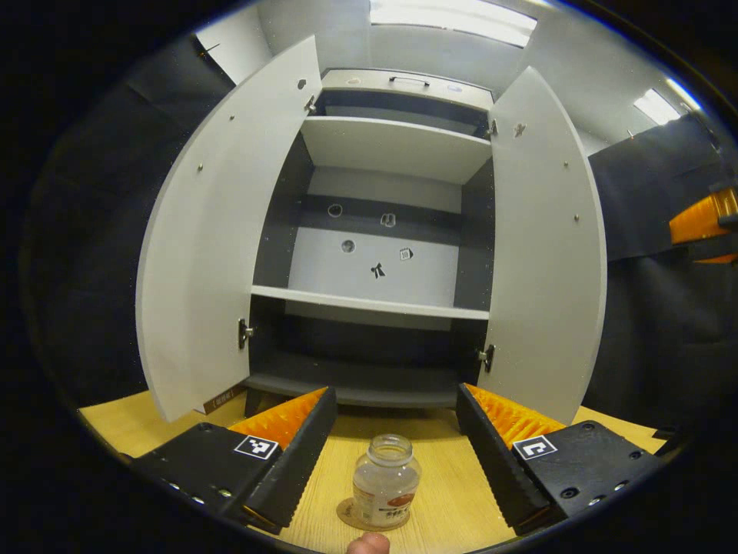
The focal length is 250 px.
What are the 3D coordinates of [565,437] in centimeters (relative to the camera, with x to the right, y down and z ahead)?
(7.4, 7.2, 5.2)

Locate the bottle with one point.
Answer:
(385,482)

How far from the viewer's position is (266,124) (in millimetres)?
312

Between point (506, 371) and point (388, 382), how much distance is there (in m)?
0.268

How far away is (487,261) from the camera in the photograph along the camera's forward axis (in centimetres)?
49.0

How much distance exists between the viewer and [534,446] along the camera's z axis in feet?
0.177

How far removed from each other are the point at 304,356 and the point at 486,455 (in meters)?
0.590

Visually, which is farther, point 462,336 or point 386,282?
point 386,282

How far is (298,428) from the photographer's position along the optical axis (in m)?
0.092

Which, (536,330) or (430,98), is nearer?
(536,330)

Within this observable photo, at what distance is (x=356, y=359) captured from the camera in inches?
25.16

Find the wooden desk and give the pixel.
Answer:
(130, 428)

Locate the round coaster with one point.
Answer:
(347, 514)

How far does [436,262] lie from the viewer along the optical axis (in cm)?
68.8

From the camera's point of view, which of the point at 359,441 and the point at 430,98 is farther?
the point at 430,98

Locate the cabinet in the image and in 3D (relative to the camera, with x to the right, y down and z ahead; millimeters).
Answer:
(387, 145), at (38, -382, 549)

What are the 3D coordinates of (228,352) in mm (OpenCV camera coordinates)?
(-227, 133, 330)

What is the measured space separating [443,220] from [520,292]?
414mm

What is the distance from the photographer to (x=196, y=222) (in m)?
0.231

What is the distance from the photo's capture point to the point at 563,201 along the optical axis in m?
0.240

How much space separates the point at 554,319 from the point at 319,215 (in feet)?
2.121
